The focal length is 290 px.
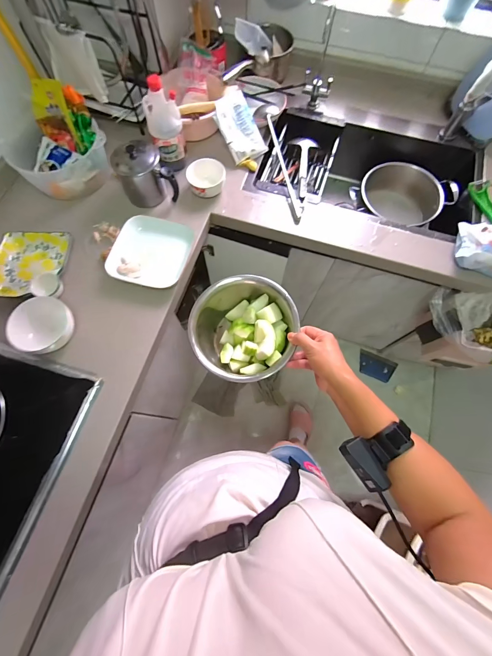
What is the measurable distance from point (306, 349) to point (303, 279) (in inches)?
24.75

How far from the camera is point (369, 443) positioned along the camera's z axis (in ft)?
1.322

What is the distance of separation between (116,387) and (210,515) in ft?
1.357

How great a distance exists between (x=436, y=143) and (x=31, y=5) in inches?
46.90

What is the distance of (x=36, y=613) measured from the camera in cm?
52.3

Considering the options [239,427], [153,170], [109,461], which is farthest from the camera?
[239,427]

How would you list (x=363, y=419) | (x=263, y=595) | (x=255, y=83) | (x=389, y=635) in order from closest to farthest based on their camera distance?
(x=389, y=635), (x=263, y=595), (x=363, y=419), (x=255, y=83)

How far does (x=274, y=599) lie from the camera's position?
225 millimetres

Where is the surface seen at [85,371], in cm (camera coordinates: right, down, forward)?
(-36.4, 9.9, 65.7)

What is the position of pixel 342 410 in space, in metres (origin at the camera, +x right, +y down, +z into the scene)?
(0.148, 0.125, 0.443)

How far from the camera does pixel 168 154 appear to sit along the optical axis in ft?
2.604

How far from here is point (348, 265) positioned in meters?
0.880

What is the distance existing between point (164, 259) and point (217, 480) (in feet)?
1.787

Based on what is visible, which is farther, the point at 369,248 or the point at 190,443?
the point at 190,443

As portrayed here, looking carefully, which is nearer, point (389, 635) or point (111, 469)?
point (389, 635)

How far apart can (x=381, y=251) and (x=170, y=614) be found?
0.822 meters

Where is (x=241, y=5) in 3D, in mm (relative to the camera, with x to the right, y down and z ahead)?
(-13, -1027, 921)

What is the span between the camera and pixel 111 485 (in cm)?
70.2

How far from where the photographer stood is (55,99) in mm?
750

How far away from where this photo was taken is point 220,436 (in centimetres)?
134.5

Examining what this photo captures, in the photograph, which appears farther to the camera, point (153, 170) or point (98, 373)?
point (153, 170)

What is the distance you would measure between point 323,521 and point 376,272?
784 mm

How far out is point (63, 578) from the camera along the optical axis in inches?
23.28
